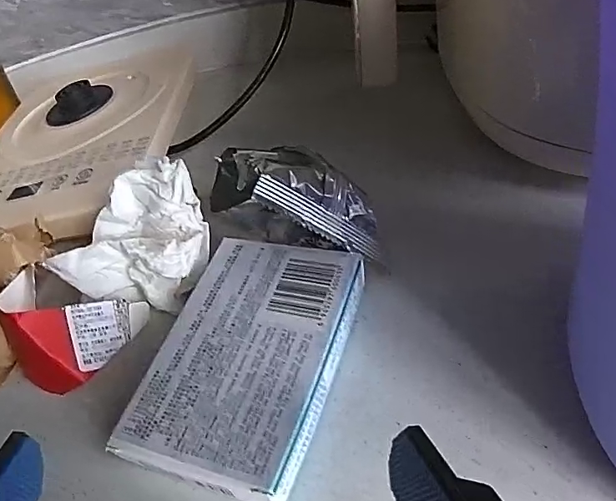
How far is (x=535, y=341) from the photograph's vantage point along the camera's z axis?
0.629 ft

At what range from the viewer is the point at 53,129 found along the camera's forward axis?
34.0 centimetres

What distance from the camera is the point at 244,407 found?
163mm

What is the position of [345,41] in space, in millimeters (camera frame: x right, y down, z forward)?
(36, -175, 407)

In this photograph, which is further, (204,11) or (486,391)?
(204,11)

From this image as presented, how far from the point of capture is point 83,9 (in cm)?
39.4

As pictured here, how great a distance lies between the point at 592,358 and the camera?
5.88 inches

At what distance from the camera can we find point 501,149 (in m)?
0.284

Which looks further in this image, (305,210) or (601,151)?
(305,210)

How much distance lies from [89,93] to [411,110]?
9.12 inches

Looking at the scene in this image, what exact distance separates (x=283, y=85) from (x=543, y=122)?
20.7 centimetres

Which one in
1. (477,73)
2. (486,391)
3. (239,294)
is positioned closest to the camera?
(486,391)

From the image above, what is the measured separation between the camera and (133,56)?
411mm

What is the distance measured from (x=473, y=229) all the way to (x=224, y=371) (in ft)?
0.455

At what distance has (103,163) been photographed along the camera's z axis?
0.931 ft

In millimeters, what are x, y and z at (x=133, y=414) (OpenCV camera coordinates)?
(-60, 57, 166)

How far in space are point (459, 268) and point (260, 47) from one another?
28.2cm

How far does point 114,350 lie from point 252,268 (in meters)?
0.069

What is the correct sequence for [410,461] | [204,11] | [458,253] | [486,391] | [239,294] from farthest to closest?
[204,11]
[458,253]
[239,294]
[486,391]
[410,461]

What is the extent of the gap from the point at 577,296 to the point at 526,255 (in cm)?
5.8

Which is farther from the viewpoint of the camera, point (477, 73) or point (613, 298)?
point (477, 73)

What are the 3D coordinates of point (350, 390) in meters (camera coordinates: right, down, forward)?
(0.017, 0.052, 0.189)

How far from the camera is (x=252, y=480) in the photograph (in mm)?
144
